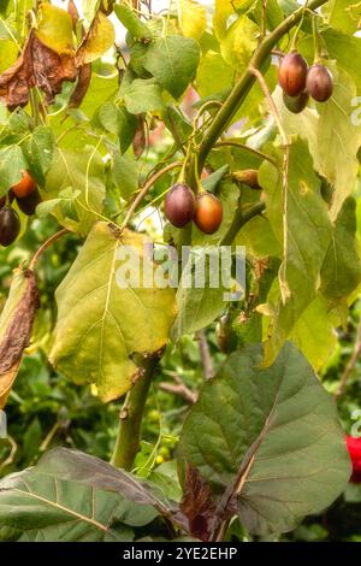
<question>Guess the length of the brown withered leaf @ (197,503).</question>
<answer>It measures roughly 9 cm.</answer>
<question>Whats the length of the yellowing leaf @ (110,313)</question>
<answer>Best guess, 22 cm.</answer>
<question>Give me the width of the thick green stem @ (134,416), please.</question>
<answer>That'd be about 3 cm.</answer>
